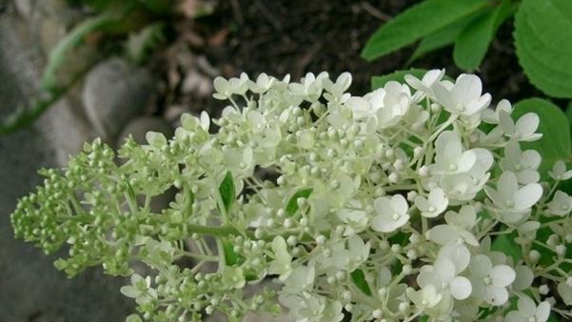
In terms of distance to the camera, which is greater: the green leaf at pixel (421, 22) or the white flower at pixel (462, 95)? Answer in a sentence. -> Comparing the white flower at pixel (462, 95) and the green leaf at pixel (421, 22), the more distant object is the green leaf.
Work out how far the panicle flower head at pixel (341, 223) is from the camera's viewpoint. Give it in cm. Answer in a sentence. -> The camera sees the panicle flower head at pixel (341, 223) at a depth of 38.9 cm.
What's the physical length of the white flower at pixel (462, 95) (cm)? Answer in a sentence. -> Tip to tip, the white flower at pixel (462, 95) measures about 2.1 cm.
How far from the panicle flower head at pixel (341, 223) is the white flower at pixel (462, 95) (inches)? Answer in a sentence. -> The white flower at pixel (462, 95) and the panicle flower head at pixel (341, 223) sit about 2.4 in from each other.
